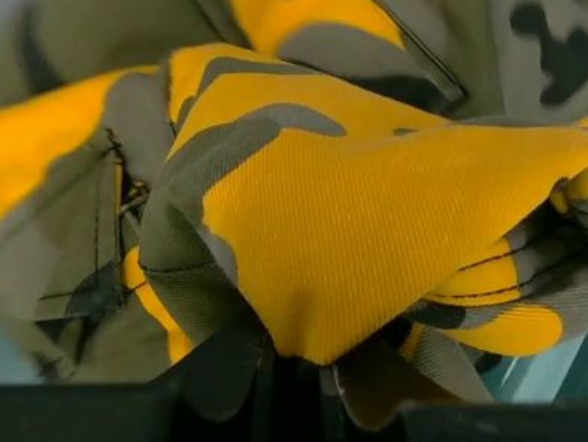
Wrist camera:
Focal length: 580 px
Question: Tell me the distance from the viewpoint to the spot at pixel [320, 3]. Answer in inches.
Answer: 9.0 in

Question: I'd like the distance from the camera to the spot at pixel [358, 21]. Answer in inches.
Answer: 8.8 in

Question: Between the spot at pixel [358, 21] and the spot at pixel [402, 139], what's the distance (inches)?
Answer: 5.2 in

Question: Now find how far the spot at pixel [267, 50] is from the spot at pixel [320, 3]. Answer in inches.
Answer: 1.1 in

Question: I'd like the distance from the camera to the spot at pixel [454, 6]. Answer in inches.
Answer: 8.4 in

